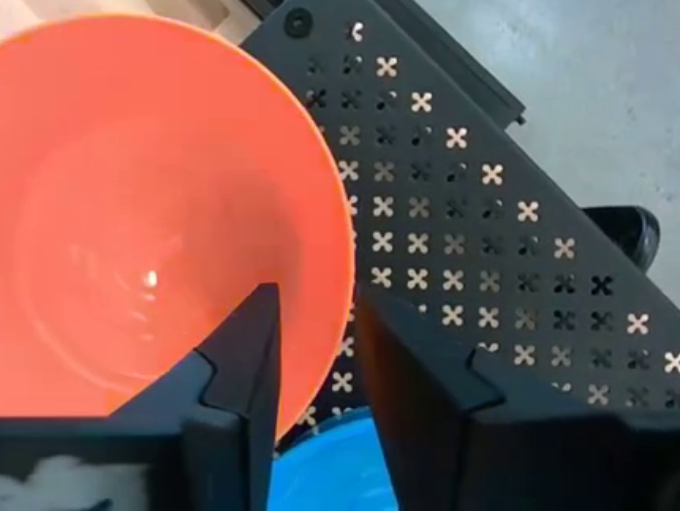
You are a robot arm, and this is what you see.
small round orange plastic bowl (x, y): 102,219
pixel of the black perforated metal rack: 522,241
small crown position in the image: no small crown visible
